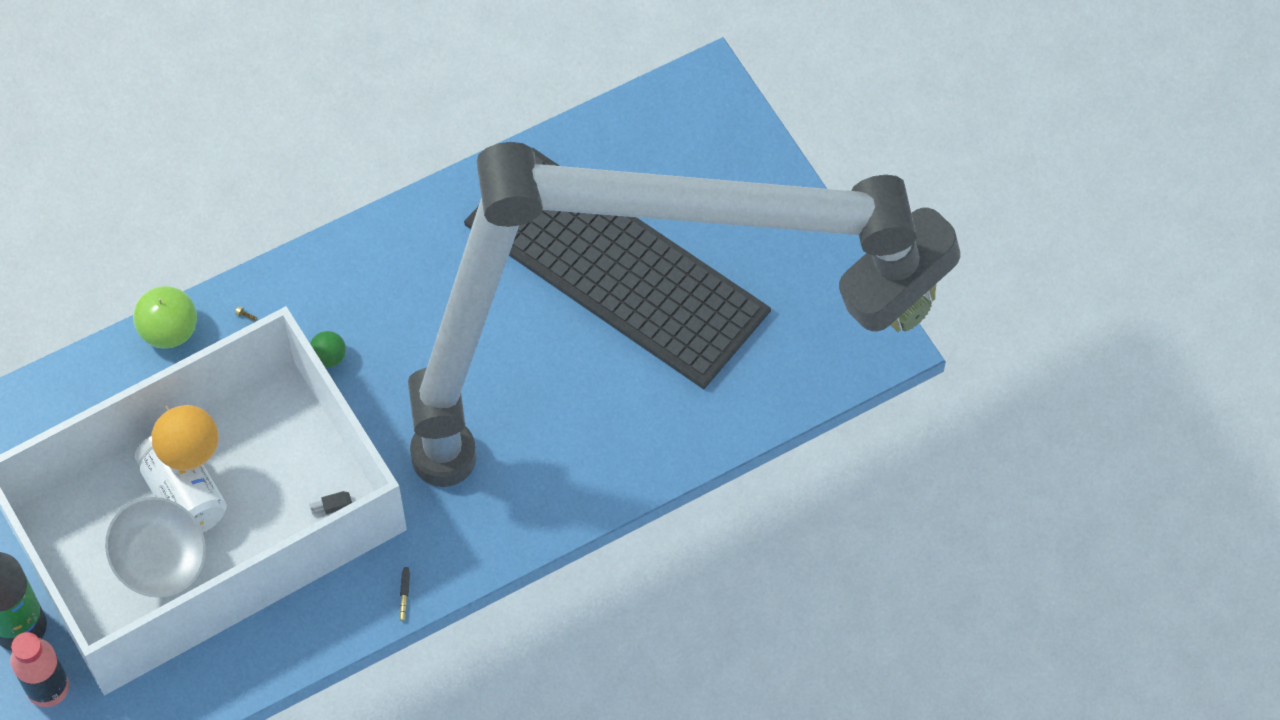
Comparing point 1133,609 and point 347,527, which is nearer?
point 347,527

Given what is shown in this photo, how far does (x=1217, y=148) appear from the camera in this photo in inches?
169.43

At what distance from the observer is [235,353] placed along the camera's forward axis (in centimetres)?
316.2

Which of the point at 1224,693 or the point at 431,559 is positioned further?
the point at 1224,693

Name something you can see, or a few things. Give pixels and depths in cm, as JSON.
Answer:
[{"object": "gear", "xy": [915, 314], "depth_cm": 304.3}, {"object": "bowl", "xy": [155, 547], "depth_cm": 309.1}]

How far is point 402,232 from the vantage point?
10.955 ft

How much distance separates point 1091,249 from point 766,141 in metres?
0.982

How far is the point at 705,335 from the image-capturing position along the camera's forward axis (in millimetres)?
3258

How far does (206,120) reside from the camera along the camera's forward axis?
4321 millimetres

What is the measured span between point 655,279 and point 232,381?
19.91 inches

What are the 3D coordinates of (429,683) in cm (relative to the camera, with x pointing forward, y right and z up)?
(390.2, -29.3, -45.0)

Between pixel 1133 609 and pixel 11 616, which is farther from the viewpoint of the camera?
pixel 1133 609

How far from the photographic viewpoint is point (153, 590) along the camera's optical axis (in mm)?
3066

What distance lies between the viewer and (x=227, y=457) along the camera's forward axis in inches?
125.99

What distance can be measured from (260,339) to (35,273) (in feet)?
3.738

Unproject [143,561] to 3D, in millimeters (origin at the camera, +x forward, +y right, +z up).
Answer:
(3081, -545, -221)

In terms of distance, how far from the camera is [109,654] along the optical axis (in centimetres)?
299.5

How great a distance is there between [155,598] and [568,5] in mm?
1597
